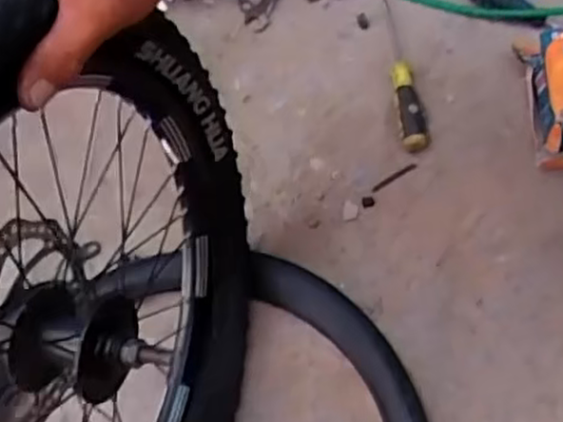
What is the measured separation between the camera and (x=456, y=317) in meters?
0.661

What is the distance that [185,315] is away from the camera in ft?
2.057

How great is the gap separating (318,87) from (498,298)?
1.009ft

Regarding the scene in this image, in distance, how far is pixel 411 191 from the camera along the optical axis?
722 mm

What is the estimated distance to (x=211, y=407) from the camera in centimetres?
64.9

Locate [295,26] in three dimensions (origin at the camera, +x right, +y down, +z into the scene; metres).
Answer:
(0.016, -0.218, 0.816)

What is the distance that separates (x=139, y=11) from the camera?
382mm

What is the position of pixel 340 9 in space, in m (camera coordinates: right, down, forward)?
(0.070, -0.238, 0.811)

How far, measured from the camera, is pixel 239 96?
2.573ft

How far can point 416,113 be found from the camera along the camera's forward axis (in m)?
0.740

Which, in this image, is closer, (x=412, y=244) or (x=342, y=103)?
(x=412, y=244)

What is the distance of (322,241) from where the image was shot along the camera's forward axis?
28.10 inches

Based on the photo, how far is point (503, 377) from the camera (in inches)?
25.42

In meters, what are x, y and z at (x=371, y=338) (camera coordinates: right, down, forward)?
(0.085, 0.120, 0.660)

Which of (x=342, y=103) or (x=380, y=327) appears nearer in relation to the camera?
(x=380, y=327)

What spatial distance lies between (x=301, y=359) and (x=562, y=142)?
0.323 metres

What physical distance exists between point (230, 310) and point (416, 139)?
0.256 meters

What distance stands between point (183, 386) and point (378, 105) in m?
0.365

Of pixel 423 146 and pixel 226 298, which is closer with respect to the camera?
pixel 226 298

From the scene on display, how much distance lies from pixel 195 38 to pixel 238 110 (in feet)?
0.373

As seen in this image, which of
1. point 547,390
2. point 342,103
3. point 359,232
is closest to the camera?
point 547,390

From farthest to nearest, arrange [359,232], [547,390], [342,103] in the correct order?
[342,103] → [359,232] → [547,390]

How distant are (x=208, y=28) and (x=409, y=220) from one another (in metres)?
0.332
